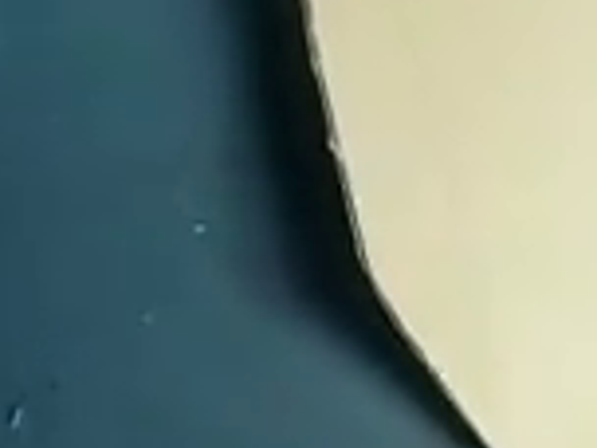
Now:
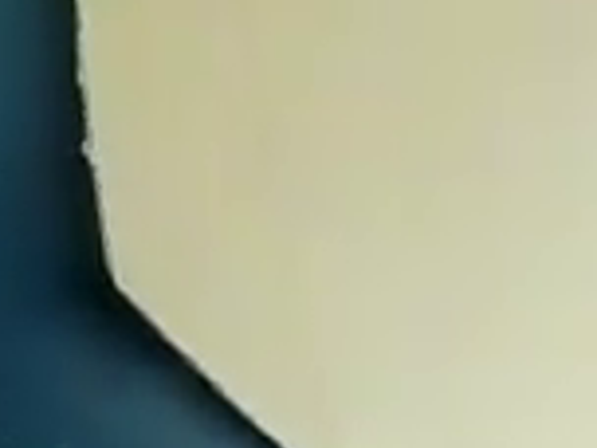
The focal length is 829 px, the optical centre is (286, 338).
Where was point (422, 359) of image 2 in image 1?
[550, 350]
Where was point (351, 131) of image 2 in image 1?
[488, 135]
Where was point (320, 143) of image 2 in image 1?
[468, 147]
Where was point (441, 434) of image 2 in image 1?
[566, 416]
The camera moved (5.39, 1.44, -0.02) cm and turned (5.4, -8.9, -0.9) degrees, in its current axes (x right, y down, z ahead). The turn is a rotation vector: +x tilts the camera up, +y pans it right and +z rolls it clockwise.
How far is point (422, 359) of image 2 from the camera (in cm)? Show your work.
Match in image 1: (550, 350)
Lens distortion: too large to triangulate
Depth by eye: about 15.4 cm
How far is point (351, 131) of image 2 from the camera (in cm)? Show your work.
Match in image 1: (488, 135)
Lens distortion: too large to triangulate
Depth by eye: about 15.7 cm
